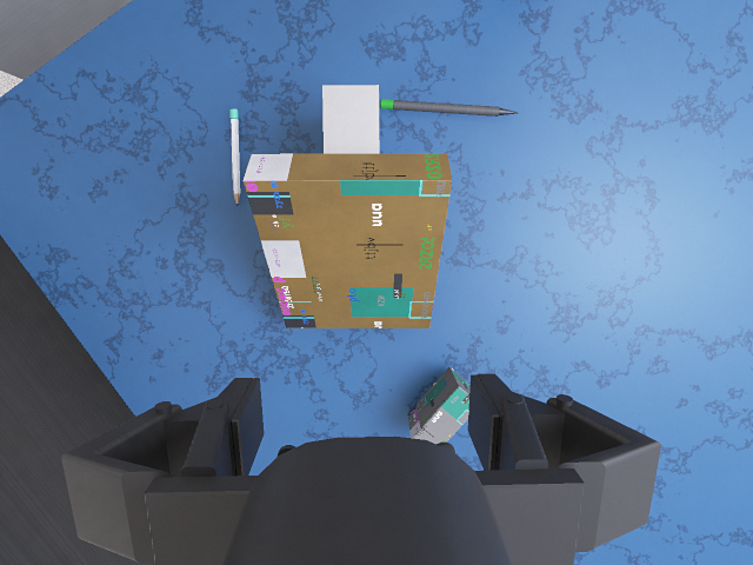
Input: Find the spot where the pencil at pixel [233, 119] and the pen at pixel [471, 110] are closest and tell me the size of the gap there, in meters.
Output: About 0.151 meters.
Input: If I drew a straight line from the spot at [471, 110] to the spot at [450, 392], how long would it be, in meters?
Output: About 0.293 meters.
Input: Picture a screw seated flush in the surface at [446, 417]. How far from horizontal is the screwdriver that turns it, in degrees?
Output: About 90 degrees.
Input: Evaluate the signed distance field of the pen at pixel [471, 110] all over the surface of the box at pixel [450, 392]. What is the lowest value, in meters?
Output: About 0.276 meters.
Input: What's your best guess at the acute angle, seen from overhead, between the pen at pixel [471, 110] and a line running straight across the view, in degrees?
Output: About 4 degrees.
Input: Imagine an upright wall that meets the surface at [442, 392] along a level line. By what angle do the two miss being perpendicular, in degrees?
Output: About 90 degrees.
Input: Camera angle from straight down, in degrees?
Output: About 8 degrees.
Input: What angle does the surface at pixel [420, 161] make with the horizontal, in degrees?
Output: About 48 degrees.
